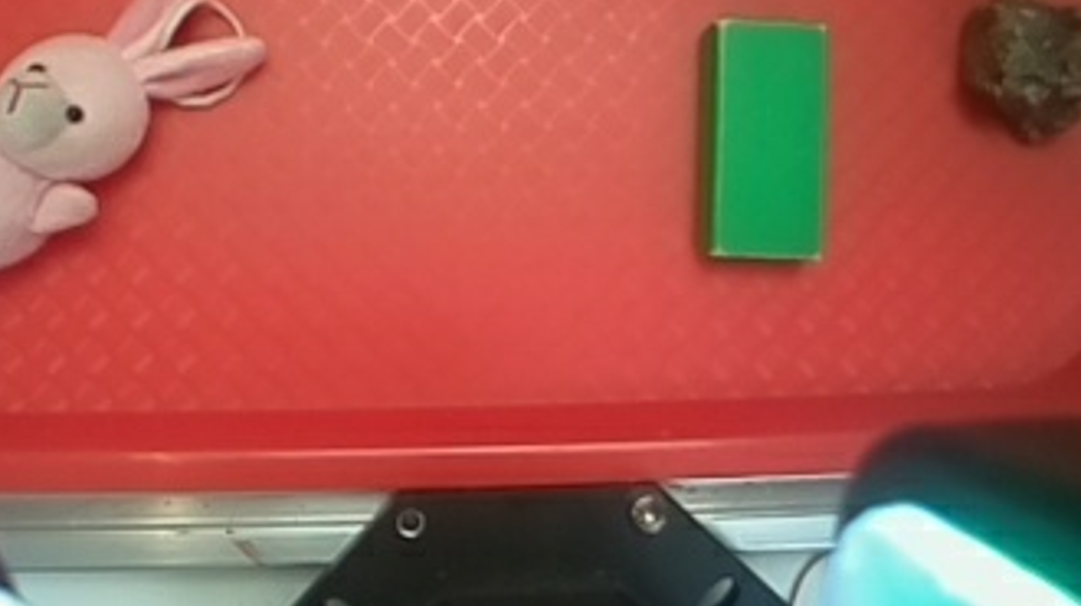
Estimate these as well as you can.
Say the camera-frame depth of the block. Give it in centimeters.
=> Estimated at 28.0cm.
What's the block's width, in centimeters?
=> Somewhere near 3.3cm.
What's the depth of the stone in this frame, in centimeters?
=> Somewhere near 27.8cm.
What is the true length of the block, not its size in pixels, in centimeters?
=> About 6.2cm, I think.
